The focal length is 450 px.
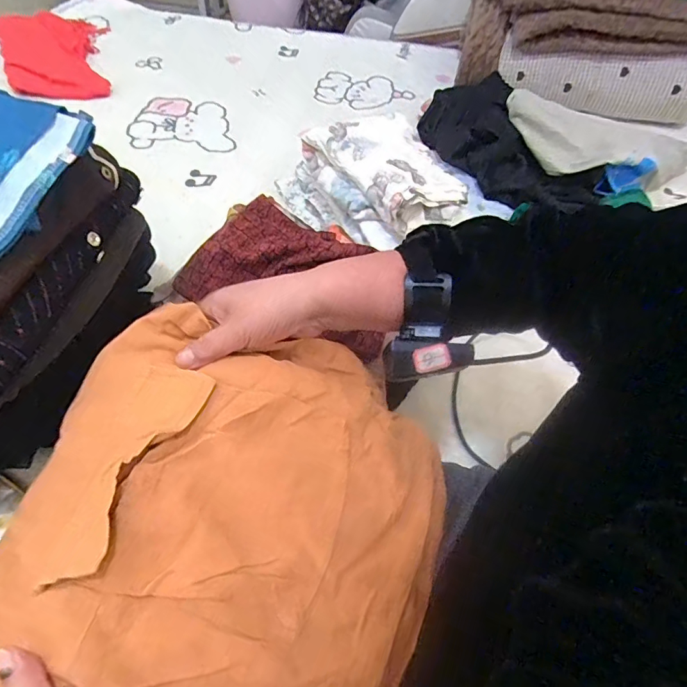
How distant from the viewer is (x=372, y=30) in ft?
4.540

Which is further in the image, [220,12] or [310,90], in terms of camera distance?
[220,12]

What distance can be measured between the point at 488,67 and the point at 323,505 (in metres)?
0.974

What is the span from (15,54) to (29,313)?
0.874 m

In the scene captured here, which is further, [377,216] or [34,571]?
[377,216]

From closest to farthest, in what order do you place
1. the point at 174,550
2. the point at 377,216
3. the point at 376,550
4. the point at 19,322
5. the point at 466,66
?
the point at 174,550, the point at 376,550, the point at 19,322, the point at 377,216, the point at 466,66

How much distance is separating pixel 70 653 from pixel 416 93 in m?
1.134

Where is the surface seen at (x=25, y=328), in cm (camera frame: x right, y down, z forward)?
(-24.8, -1.2, 35.4)

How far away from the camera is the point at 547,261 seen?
12.33 inches

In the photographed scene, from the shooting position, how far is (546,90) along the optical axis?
0.974 m

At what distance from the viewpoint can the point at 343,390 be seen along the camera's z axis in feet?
1.223

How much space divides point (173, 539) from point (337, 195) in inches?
18.62

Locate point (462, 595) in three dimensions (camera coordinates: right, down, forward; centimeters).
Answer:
(8.4, 17.7, 31.9)

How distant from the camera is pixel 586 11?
873 millimetres

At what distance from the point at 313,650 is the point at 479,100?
2.941 ft

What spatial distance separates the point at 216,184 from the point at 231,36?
56.8 cm

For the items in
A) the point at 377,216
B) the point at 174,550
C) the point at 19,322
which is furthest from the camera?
the point at 377,216

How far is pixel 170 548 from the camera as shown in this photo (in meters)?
0.269

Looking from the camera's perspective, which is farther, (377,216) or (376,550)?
(377,216)

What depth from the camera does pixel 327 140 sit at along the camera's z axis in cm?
62.4

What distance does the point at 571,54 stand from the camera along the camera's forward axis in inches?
35.96

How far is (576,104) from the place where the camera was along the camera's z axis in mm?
1018

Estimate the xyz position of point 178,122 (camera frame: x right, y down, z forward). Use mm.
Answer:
(-317, -424, 871)
